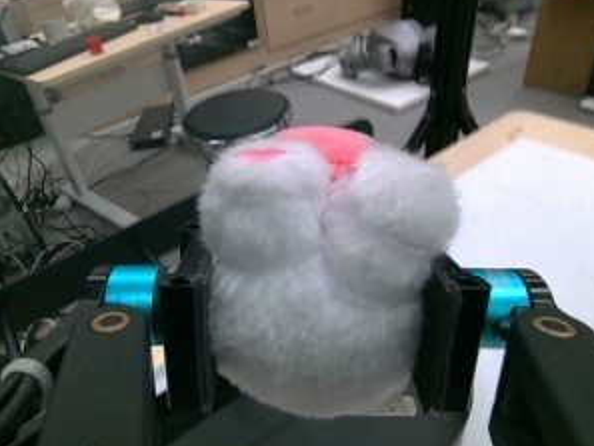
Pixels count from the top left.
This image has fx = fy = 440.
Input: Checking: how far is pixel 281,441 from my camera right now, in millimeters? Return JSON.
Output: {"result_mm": 312}
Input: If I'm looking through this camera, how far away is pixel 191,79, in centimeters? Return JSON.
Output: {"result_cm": 255.9}
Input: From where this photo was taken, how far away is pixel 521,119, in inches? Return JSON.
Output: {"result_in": 27.1}
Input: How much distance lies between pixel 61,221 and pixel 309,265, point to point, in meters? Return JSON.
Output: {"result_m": 1.835}
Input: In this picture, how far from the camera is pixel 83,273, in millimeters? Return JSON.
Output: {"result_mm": 196}
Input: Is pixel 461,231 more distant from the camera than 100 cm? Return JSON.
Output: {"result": false}
